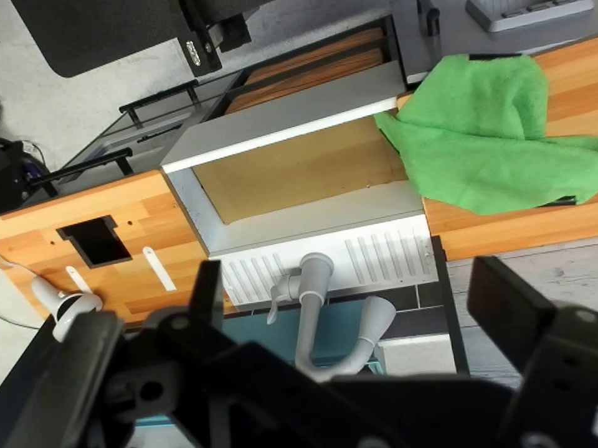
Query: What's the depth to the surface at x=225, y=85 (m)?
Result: ~0.993 metres.
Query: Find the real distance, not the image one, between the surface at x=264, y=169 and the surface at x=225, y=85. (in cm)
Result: ~36.5 centimetres.
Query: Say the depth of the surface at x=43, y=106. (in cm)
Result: ~127.9 centimetres.
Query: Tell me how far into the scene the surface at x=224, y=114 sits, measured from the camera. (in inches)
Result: ~31.4 inches.
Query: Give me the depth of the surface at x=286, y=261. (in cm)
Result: ~70.2 centimetres.
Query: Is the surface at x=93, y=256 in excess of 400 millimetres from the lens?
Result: Yes.
